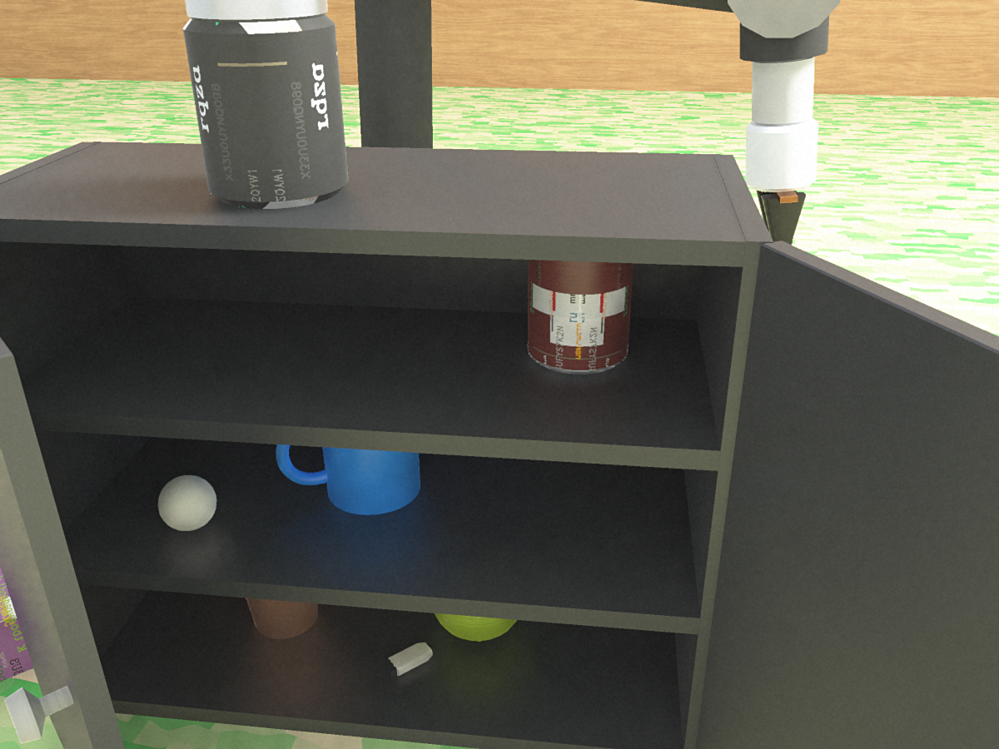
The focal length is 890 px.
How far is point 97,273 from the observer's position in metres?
0.720

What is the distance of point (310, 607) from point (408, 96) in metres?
0.505

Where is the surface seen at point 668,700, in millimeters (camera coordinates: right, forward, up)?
(134, 707, -259)

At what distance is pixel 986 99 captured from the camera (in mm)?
3111

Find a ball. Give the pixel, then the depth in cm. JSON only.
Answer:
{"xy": [186, 503], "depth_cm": 66.7}

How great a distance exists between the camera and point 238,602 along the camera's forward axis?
0.812 metres

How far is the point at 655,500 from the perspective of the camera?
72.2cm

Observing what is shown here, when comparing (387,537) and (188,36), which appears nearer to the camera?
(188,36)

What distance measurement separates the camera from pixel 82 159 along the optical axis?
663 mm

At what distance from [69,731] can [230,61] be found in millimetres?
425

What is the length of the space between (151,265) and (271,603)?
30.4 centimetres

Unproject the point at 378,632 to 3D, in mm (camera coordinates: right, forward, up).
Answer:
(-106, 776, -225)

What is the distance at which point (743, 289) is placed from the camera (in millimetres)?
492

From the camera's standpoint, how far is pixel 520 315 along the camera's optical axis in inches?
28.66

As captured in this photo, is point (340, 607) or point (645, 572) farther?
point (340, 607)

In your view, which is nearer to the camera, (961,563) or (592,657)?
(961,563)

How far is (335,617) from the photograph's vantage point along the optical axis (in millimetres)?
794

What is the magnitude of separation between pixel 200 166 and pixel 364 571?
1.032ft
